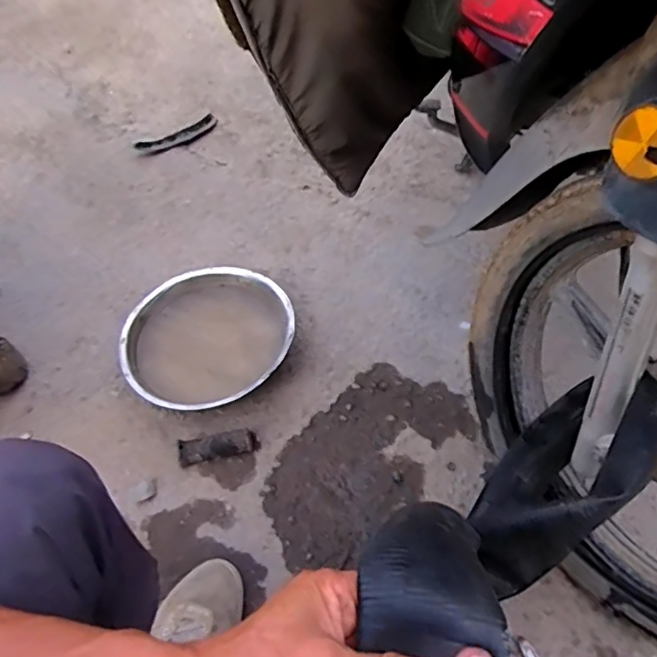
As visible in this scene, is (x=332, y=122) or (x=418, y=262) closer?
(x=332, y=122)

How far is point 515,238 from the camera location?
2.240ft

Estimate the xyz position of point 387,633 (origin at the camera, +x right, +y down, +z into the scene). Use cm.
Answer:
(3.1, 16.1, 29.4)

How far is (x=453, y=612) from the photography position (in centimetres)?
29.2

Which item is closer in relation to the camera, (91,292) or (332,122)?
(332,122)

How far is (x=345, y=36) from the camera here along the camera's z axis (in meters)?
0.61

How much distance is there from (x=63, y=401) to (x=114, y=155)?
62.8 cm

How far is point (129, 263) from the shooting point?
3.647 feet

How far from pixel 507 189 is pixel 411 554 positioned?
450 mm

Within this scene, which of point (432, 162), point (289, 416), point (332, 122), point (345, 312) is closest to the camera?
point (332, 122)

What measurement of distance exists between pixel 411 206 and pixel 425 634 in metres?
0.99

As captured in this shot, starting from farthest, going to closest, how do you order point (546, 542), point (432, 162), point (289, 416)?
point (432, 162)
point (289, 416)
point (546, 542)

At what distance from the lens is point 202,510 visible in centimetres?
82.5

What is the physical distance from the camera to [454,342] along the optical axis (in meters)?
0.99

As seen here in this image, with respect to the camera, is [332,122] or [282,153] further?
[282,153]

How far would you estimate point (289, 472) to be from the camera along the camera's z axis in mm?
854

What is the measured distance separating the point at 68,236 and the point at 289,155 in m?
0.53

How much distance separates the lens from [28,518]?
34.4 centimetres

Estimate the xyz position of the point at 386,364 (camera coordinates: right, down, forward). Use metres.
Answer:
(0.099, 0.063, 0.961)

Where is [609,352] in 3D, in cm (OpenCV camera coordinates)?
(27.3, 2.3, 54.1)

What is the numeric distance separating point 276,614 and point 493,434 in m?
0.58

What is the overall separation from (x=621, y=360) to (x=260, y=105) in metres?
1.20

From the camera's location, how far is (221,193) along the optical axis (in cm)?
126.5
